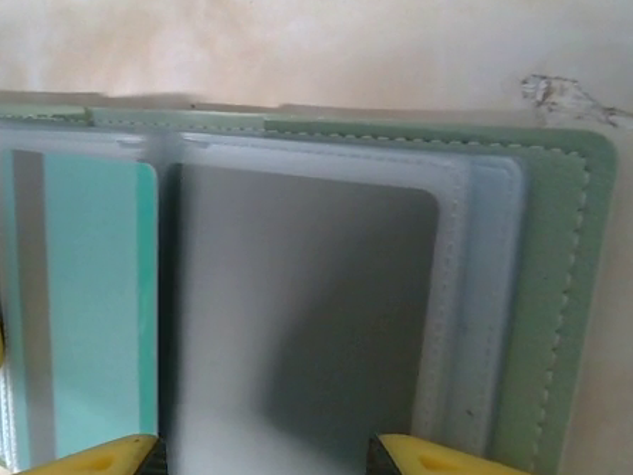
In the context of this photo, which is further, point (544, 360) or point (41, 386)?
point (41, 386)

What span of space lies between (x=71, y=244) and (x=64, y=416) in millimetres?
43

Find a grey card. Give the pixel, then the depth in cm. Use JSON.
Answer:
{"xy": [293, 316], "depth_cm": 10.5}

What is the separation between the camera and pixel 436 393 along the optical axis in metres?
0.097

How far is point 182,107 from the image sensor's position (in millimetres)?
115

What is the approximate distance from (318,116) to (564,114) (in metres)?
0.040

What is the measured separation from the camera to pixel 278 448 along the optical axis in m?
0.110

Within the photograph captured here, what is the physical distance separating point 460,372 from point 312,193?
4.0 cm

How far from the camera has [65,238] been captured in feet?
0.401

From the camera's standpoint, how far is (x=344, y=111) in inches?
3.97

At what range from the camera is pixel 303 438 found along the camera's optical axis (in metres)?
0.107

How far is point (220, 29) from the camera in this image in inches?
4.28

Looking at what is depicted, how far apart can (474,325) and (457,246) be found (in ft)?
0.045

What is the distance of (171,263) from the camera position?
0.381ft

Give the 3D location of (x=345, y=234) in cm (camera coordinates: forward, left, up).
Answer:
(9.9, -0.5, 0.0)

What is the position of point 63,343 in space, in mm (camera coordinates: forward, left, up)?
(126, 60, -25)

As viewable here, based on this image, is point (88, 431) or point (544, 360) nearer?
point (544, 360)

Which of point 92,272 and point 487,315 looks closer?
point 487,315
